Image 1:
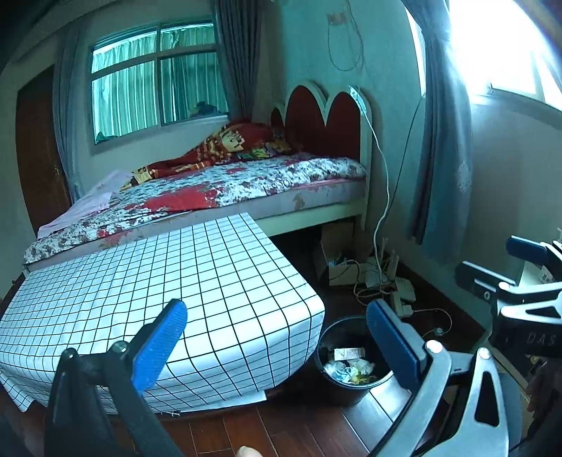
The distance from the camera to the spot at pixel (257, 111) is 1.994 meters.
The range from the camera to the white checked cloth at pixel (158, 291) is 0.442 meters.
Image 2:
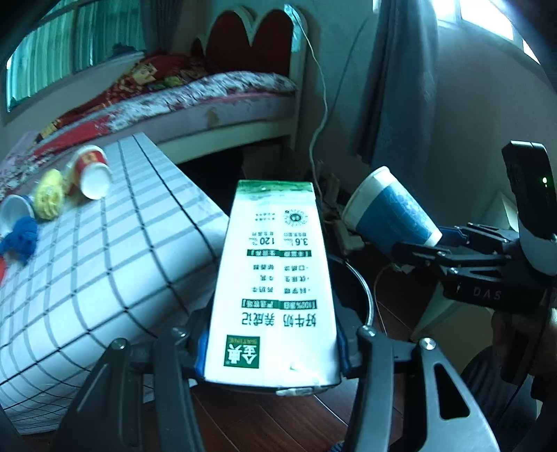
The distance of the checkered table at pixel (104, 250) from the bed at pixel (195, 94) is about 0.665 meters.
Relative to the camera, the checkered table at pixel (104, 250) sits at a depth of 0.163 meters.
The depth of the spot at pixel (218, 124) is 0.699 meters.
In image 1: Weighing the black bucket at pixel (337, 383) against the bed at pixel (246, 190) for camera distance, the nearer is the black bucket.
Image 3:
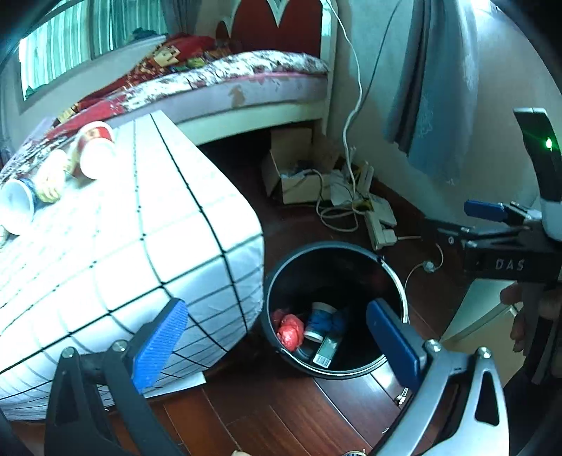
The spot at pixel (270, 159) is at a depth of 0.891 meters.
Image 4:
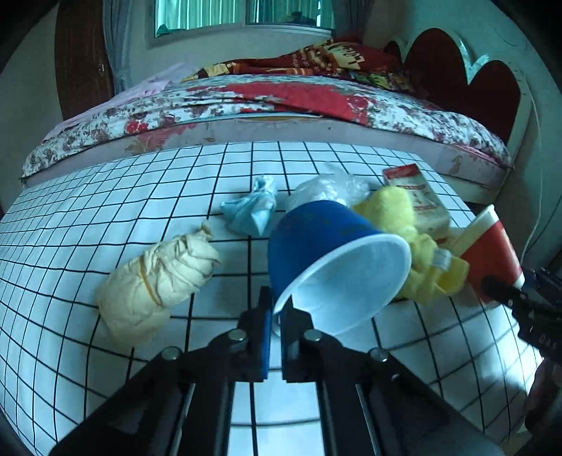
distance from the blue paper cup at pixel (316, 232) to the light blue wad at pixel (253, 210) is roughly 0.087 meters
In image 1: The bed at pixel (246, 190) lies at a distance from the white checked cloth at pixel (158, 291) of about 0.560 meters.
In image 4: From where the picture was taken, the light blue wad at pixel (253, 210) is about 0.177 meters away.
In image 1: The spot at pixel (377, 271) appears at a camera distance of 1.018 meters.
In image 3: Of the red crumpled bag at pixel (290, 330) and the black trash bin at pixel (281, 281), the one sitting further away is the red crumpled bag.
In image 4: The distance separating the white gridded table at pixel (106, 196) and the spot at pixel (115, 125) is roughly 0.241 meters.
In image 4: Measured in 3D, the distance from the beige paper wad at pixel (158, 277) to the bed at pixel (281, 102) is 0.392 meters.
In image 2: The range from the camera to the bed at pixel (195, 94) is 0.582 meters.
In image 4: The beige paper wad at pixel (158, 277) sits 0.128 meters from the camera.
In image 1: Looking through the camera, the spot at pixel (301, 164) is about 1.003 meters away.
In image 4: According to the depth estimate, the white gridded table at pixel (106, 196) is 0.252 meters from the camera.
